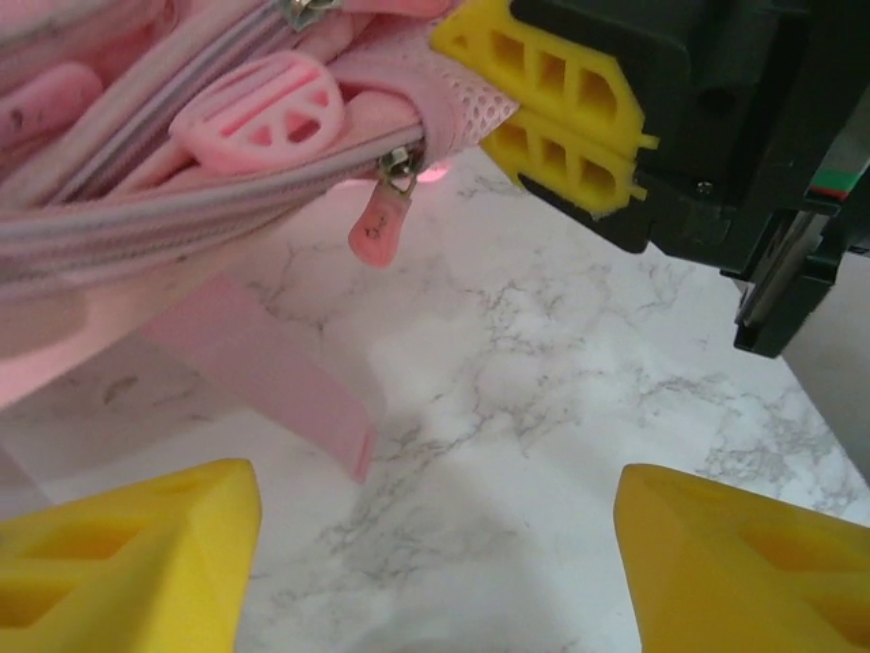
Measured horizontally, which side edge of the photo is a shorter distance from the round pink badge at column 258, row 116: right or left?
Answer:
Left
Which way should the round pink badge at column 258, row 116 slide to reach the farther side edge of the photo, right or left?
Answer:
Right
Scanning the gripper right-to-left across the camera view, does it line up with the flat pink strap at column 272, row 374 after or before crossing where it is now?
Answer:
After
